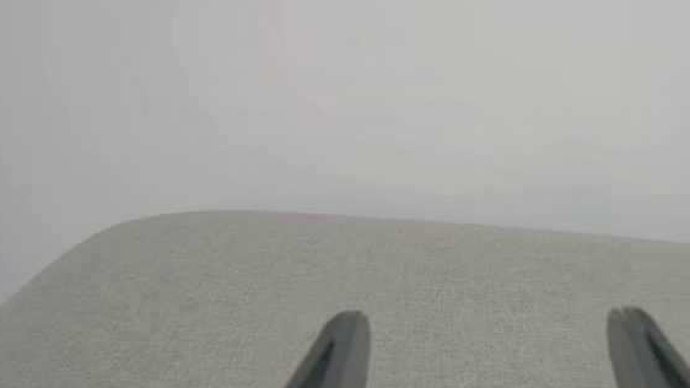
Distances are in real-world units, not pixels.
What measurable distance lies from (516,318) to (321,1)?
32.1 cm

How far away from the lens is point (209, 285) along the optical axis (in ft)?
1.255

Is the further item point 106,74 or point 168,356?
point 106,74

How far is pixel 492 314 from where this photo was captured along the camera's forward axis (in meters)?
0.327

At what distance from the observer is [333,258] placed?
400 millimetres

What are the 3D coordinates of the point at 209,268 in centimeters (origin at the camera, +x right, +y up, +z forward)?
(-8.2, -4.7, 40.1)

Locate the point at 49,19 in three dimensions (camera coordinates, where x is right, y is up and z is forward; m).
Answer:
(-0.229, 0.138, 0.546)

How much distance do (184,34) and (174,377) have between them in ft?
1.064

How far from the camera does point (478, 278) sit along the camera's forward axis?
36.2 centimetres

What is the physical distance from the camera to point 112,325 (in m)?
0.354

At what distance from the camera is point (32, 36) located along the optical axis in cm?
55.2

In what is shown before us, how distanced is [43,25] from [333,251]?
0.317 meters

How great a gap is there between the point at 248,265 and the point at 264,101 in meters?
0.205

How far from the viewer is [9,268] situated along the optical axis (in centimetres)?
65.2

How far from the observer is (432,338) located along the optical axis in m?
0.315

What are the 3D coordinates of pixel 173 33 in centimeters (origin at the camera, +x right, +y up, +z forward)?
(-13.6, 13.1, 54.4)

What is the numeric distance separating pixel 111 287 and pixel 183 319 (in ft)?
0.203

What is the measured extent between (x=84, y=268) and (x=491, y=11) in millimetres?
357

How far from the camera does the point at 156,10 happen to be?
1.762 ft
